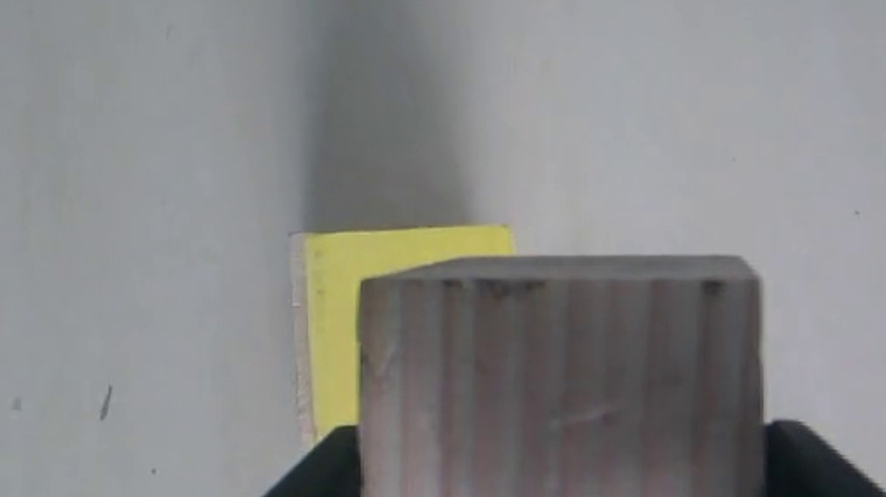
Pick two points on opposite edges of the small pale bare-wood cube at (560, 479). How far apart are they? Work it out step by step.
Physical size ≈ 4.5 cm
Endpoints: (365, 479), (760, 479)
Apparent size = 760 − 365 = 395 px
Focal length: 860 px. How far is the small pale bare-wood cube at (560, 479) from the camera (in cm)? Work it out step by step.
Distance from the camera = focal length × physical size / apparent size = 860 × 4.5 / 395 = 9.8 cm
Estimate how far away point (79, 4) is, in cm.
38.4
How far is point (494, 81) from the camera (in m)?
0.414
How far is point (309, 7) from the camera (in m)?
0.404
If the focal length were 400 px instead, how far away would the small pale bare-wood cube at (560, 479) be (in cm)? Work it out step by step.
Distance from the camera = focal length × physical size / apparent size = 400 × 4.5 / 395 = 4.6 cm
